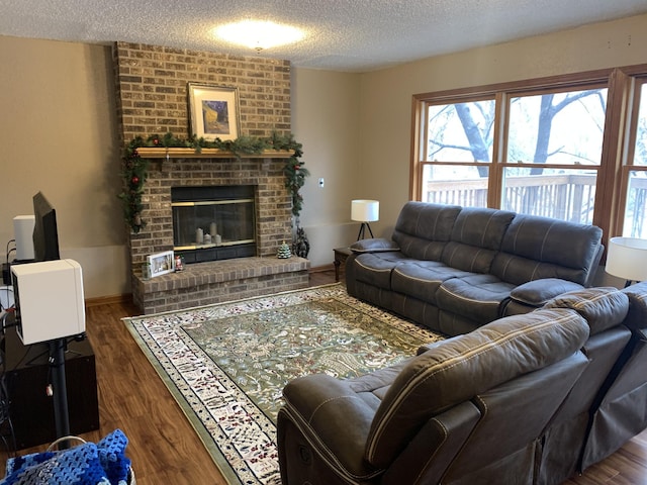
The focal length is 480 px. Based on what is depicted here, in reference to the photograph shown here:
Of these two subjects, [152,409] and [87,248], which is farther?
[87,248]

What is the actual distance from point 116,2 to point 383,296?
3.26m

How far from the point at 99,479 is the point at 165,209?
12.2 ft

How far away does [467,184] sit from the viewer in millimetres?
5262

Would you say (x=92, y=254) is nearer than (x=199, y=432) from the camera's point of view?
No

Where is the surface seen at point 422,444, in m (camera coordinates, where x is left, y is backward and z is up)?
(-0.29, -1.40, -0.59)

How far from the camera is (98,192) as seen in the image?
16.1ft

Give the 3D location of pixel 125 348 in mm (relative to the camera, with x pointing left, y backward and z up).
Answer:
(1598, -3865, -854)

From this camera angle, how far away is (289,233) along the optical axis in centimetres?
581

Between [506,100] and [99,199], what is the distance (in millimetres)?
4222

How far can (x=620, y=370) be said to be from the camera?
7.12ft

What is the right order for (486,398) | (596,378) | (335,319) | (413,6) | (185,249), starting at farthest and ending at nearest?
(185,249) → (335,319) → (413,6) → (596,378) → (486,398)

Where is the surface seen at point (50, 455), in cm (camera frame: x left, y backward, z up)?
(98, -172, -76)

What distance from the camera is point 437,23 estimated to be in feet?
12.8

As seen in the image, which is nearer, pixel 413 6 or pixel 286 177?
pixel 413 6

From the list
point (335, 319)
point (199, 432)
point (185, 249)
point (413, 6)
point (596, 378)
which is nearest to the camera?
point (596, 378)

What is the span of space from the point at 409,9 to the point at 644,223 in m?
2.49

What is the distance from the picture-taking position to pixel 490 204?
4.93 metres

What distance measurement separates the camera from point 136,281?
15.6 ft

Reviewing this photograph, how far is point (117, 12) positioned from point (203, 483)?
3276mm

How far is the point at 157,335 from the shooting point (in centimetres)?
408

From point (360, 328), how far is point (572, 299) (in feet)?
7.92

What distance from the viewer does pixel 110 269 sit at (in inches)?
199
